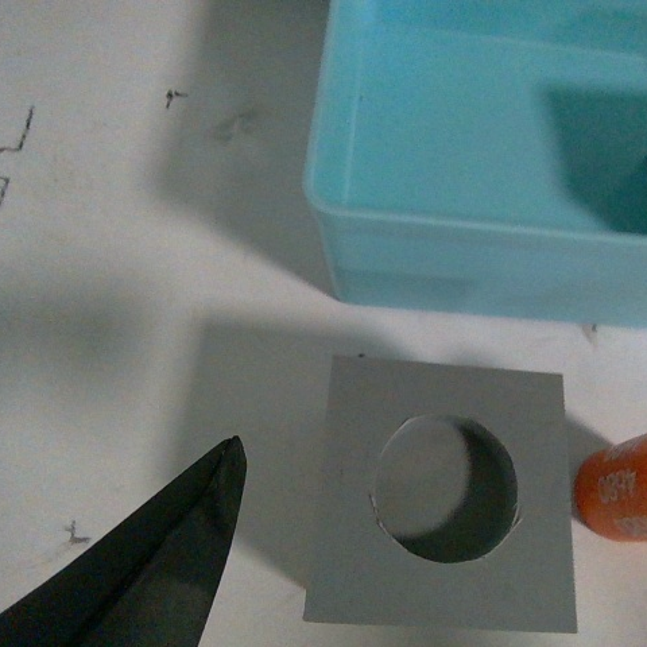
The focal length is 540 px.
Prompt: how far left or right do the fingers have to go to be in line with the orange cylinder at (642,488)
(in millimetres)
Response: 82 millimetres to the right, more or less.

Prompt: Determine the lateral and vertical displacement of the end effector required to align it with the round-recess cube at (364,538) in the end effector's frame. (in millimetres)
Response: The gripper should go 22 millimetres to the left and 77 millimetres down.

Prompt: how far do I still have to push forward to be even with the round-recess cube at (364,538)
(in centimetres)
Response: 4.1 centimetres along the approach axis.

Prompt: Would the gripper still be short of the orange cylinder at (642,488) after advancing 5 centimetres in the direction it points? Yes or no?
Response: yes

